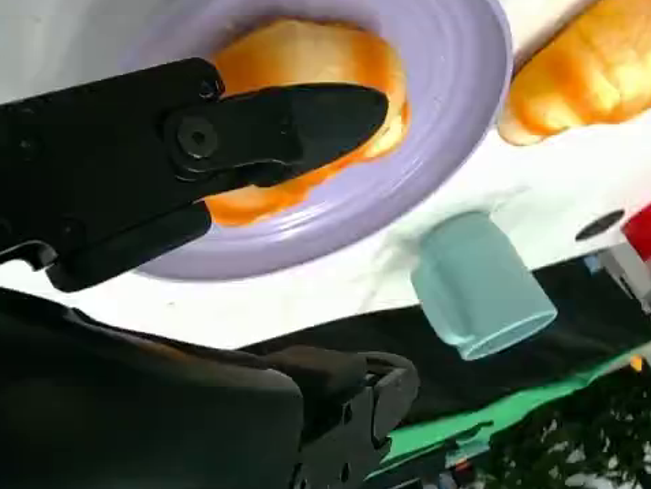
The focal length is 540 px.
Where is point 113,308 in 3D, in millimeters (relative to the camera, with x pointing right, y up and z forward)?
(-136, -41, 339)

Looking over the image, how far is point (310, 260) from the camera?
0.33 metres

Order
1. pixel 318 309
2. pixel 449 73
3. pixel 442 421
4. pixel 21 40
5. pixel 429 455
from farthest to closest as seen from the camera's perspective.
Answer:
1. pixel 429 455
2. pixel 442 421
3. pixel 318 309
4. pixel 449 73
5. pixel 21 40

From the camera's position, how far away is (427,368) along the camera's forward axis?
877 mm

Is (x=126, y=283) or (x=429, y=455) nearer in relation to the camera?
(x=126, y=283)

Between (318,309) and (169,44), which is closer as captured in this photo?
(169,44)

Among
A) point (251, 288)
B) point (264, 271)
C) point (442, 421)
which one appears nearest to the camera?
point (264, 271)

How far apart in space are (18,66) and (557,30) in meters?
0.24

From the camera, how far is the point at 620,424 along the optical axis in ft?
12.71

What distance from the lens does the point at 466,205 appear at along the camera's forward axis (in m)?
0.41

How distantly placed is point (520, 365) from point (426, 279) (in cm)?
58.4

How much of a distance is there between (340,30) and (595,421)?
449.3cm

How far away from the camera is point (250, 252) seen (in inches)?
12.21

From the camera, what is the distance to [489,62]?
9.25 inches

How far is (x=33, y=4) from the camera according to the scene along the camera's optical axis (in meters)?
0.16

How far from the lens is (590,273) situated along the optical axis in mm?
1002

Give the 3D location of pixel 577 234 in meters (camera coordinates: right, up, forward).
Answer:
(0.280, 0.011, 0.598)

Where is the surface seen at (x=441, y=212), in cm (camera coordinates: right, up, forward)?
(8.7, 2.4, 40.6)

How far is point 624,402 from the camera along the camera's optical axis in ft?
12.74

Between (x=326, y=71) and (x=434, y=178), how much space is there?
0.434 feet

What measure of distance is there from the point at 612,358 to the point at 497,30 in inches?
35.86

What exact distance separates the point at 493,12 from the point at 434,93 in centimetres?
6.3

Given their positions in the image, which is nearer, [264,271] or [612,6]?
[612,6]
